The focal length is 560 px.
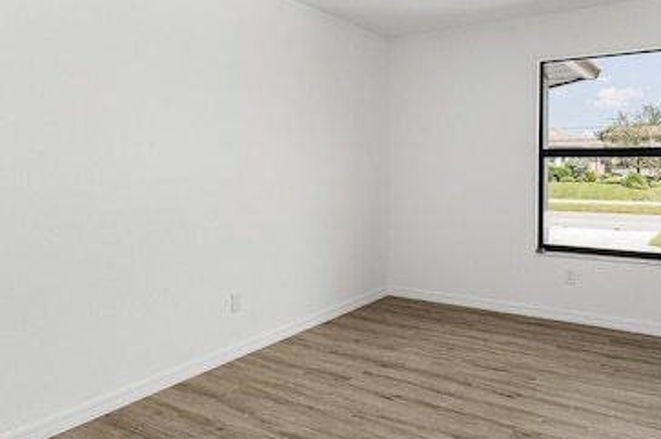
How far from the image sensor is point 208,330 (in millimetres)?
3632

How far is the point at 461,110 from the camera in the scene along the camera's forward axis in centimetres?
495

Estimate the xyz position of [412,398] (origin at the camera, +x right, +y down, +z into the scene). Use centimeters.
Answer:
(46, 99, 318)

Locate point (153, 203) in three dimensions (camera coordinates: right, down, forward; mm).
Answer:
(-1002, -101, 3222)

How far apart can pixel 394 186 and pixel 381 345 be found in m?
1.83

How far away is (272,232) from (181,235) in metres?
0.84

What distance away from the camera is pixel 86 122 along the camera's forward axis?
112 inches

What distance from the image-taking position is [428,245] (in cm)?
526

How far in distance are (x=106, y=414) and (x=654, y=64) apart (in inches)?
174

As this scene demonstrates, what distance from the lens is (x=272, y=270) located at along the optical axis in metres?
4.12

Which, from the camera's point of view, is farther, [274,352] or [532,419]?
[274,352]

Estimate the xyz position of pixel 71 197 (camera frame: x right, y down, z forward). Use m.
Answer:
(-1.28, -0.12, 2.81)

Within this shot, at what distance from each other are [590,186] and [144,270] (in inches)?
137

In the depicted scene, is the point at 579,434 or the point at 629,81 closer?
the point at 579,434

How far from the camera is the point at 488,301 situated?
4943 millimetres

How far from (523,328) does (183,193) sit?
279 centimetres

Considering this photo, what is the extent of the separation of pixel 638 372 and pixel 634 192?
5.03ft

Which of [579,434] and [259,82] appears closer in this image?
[579,434]

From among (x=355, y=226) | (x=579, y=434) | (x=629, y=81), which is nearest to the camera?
(x=579, y=434)

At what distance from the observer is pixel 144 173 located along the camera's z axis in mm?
3159

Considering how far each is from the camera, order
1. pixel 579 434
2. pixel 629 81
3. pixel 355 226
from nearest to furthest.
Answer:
1. pixel 579 434
2. pixel 629 81
3. pixel 355 226

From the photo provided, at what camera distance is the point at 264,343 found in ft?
13.3

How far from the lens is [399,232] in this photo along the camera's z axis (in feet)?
17.8
